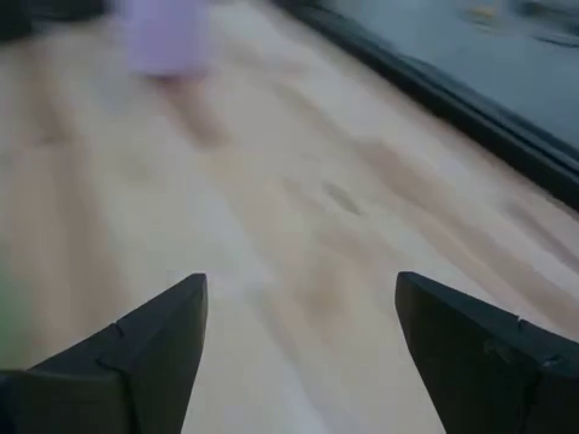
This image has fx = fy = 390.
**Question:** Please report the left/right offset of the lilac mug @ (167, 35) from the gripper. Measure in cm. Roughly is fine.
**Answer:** The left-right offset of the lilac mug @ (167, 35) with respect to the end effector is 11 centimetres left.

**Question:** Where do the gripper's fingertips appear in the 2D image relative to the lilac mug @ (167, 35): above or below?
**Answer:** In the 2D image, the gripper's fingertips are below the lilac mug @ (167, 35).

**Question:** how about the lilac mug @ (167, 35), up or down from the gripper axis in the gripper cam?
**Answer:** From the wrist cam's viewpoint, getting the tool on the lilac mug @ (167, 35) means going up.

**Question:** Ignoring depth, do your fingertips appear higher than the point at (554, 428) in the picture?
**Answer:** Yes.

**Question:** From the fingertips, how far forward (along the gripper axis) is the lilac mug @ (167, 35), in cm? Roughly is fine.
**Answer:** Ignoring sideways offset, the lilac mug @ (167, 35) is ahead of the fingertips along the tool axis by 35 centimetres.

